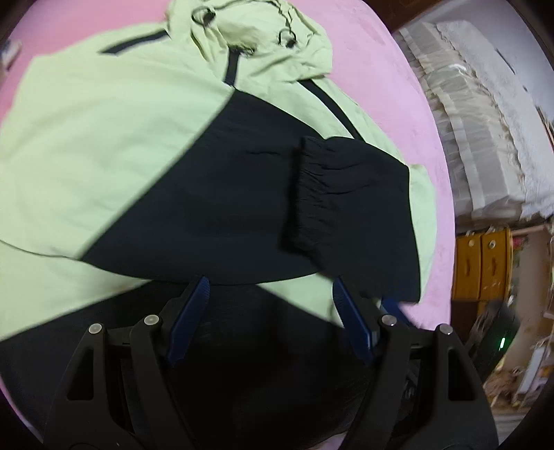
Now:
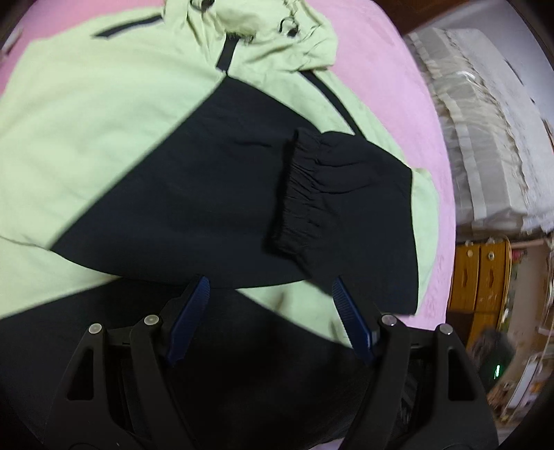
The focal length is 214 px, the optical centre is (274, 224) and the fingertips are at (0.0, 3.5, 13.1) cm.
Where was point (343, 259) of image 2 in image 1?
[350, 253]
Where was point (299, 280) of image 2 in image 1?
[312, 273]
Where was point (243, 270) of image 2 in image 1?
[261, 267]
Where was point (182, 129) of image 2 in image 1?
[200, 142]
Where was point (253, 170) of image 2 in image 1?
[266, 178]
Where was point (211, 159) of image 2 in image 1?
[228, 170]
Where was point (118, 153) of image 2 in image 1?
[141, 166]
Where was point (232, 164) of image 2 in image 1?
[247, 174]
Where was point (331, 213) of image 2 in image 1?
[337, 211]
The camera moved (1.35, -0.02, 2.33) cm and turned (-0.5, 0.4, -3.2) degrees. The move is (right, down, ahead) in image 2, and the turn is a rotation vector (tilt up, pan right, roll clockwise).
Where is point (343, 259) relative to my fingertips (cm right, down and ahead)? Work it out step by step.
Match in image 1: (350, 253)
Lens distortion: small
Corrected for the turn = (350, 253) rotated by (0.5, -0.4, 3.2) degrees = (347, 255)
Parallax in x = 347 − 343 = 4 px, too small to triangulate
Depth by eye ≈ 21.2 cm
Right of the camera ≈ 7.2 cm
Down from the camera ≈ 3.6 cm
From the fingertips = (right, down, depth) − fingertips = (7.2, 3.6, 21.2) − (0.0, 3.5, 13.1) = (7.2, 0.1, 8.1) cm
Would the fingertips close on that exact spot? no
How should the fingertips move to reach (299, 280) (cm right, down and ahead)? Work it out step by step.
Match in image 1: (312, 273)
Lens distortion: small
Corrected for the turn = (312, 273) rotated by (0.5, -0.4, 3.2) degrees = (308, 273)
Parallax in x = 308 − 299 = 9 px, too small to triangulate
Depth by eye ≈ 19.0 cm
Right of the camera = (x − centre x) × depth / focal length = (299 − 274) × 19.0 / 214 = 2.2 cm
Down from the camera = (y − centre y) × depth / focal length = (280 − 224) × 19.0 / 214 = 5.0 cm
From the fingertips = (right, down, depth) − fingertips = (2.2, 5.0, 19.0) − (0.0, 3.5, 13.1) = (2.2, 1.5, 5.9) cm
Would the fingertips close on that exact spot? no
